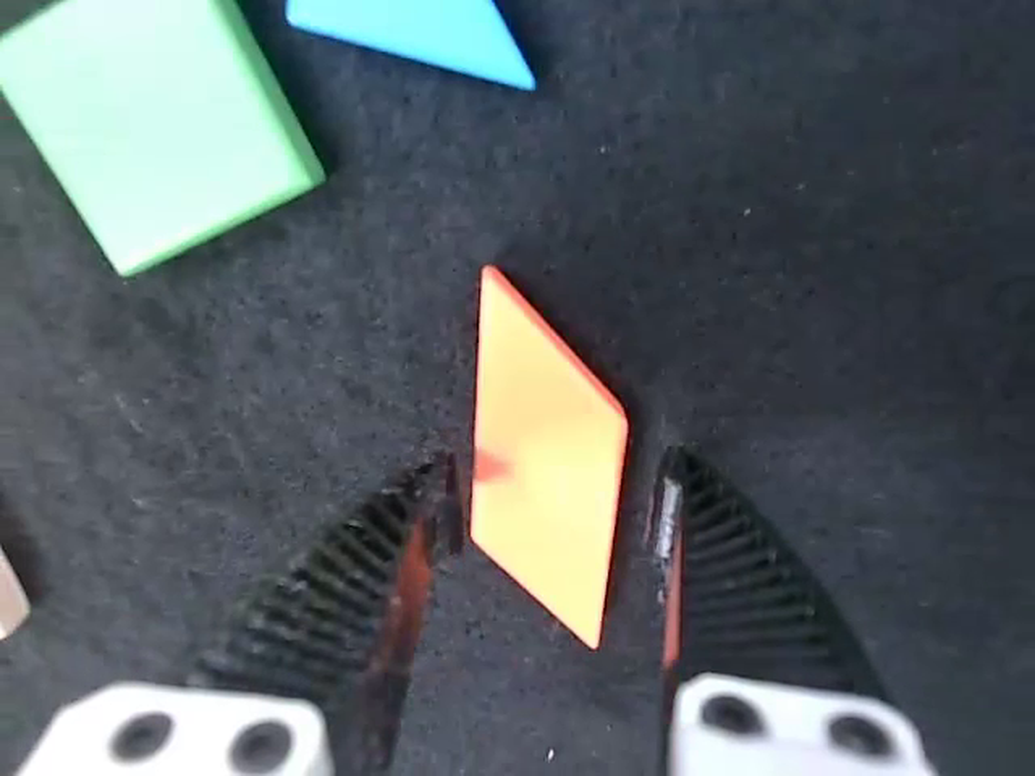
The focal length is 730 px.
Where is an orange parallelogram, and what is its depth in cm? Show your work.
Pixel: (544, 404)
Endpoints: (474, 454), (624, 461)
Span in pixels = √((624 − 474)² + (461 − 454)²) = 150 px
Real span ≈ 2.6 cm
Distance = focal length × real span ÷ span in pixels = 730 × 2.6 ÷ 150 = 12.7 cm
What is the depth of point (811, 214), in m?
0.11
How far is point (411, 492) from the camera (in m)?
0.12
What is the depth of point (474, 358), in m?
0.13
